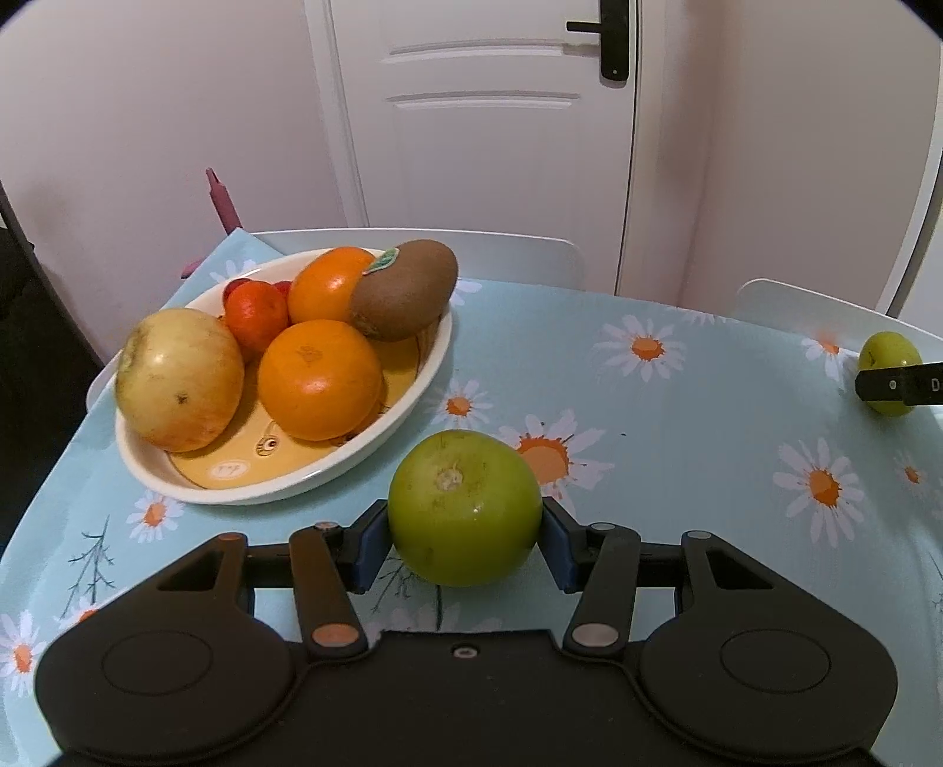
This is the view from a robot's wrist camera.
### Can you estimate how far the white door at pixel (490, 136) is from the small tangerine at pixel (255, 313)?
101.1 cm

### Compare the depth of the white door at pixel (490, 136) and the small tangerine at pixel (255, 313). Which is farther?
the white door

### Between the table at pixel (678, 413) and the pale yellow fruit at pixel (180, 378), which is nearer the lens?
the pale yellow fruit

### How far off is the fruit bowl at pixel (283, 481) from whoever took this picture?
15.6 cm

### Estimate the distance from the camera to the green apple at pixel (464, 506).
11.8 cm

